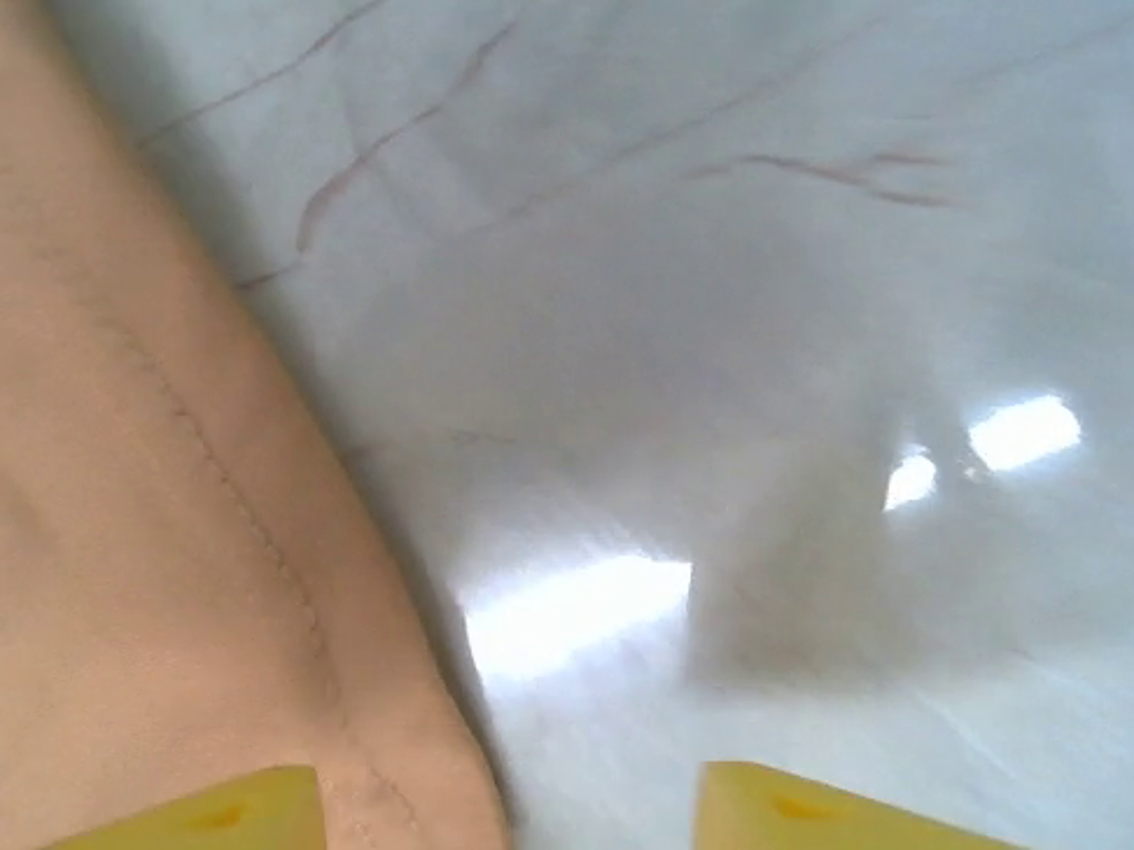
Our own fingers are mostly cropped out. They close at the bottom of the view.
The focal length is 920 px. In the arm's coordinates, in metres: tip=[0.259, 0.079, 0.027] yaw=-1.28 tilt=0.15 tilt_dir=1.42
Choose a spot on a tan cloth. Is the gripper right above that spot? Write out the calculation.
Tan cloth: at (85, 584)
Going straight down, the gripper lands at: (524, 709)
Offset right in the image ≈ -0.053 m
Offset up in the image ≈ 0.015 m
Image right, in the arm's axes = (cos(yaw), sin(yaw)) = (cos(-1.28), sin(-1.28)) = (0.287, -0.958)
Image up, in the arm's axes = (-sin(yaw), cos(yaw)) = (0.958, 0.287)
Move = offset right × image right + offset up × image up = -0.053 × (0.287, -0.958) + 0.015 × (0.958, 0.287) = (-0.001, 0.055) m
Goal = tip + move = (0.259, 0.079) + (-0.001, 0.055) = (0.258, 0.134) m
Length of the move = √((-0.001)² + 0.055²) = 0.055 m
Lined up (within 0.02 m)? 0.055 ≥ 0.02, so no
